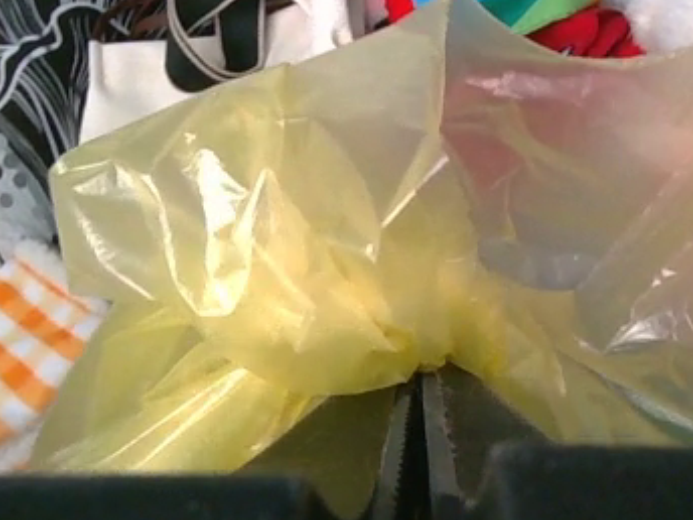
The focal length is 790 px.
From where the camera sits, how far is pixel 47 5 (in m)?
0.637

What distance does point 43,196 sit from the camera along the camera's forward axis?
0.682 meters

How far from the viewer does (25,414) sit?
1.771 feet

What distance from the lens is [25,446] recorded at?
1.792 ft

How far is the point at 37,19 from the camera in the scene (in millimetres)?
634

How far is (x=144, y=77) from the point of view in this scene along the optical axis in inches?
24.77

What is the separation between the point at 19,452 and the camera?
0.545 metres

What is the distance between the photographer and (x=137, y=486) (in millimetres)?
40

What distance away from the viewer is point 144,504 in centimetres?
4.0
